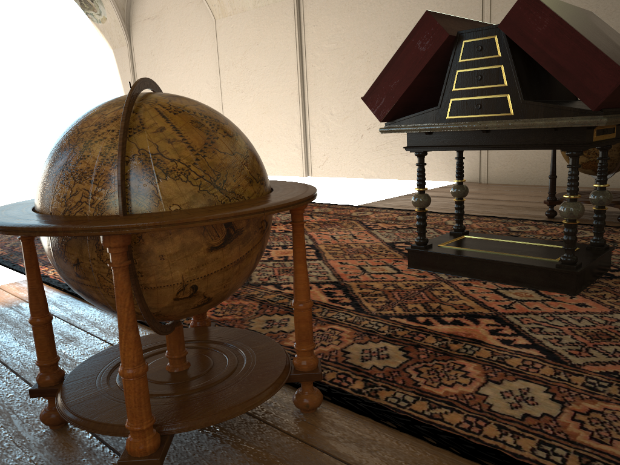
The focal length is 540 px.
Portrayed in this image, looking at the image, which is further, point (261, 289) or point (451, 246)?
point (451, 246)

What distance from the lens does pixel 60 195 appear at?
70.3 inches

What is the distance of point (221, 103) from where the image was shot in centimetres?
1506

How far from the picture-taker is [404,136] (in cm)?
1129

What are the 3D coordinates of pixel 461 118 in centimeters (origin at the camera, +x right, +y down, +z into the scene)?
(107, -88, 379)

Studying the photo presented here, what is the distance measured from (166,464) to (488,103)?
9.75 feet

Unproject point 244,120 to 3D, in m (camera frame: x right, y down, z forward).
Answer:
(-1.76, -3.32, 14.55)

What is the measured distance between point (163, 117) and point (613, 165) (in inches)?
226

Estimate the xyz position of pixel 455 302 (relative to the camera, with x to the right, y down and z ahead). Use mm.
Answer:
(975, 396, 3593)

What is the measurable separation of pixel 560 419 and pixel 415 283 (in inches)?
77.0

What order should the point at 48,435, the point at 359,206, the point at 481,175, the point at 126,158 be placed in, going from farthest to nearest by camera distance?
1. the point at 481,175
2. the point at 359,206
3. the point at 48,435
4. the point at 126,158

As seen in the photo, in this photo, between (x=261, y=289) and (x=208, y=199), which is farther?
(x=261, y=289)

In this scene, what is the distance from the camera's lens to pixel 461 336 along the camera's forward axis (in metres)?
3.03

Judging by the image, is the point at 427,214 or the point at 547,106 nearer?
the point at 547,106

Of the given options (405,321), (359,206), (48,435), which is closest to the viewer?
(48,435)

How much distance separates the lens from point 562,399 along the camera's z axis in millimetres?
2305

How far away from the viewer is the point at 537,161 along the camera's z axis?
30.9 ft

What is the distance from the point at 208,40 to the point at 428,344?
14.1m

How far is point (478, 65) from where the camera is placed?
3.64m

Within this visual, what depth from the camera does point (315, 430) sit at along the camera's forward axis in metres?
2.22

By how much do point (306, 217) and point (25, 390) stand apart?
4925 millimetres

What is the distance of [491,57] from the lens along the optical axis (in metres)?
3.56

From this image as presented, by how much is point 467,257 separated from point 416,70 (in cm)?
143
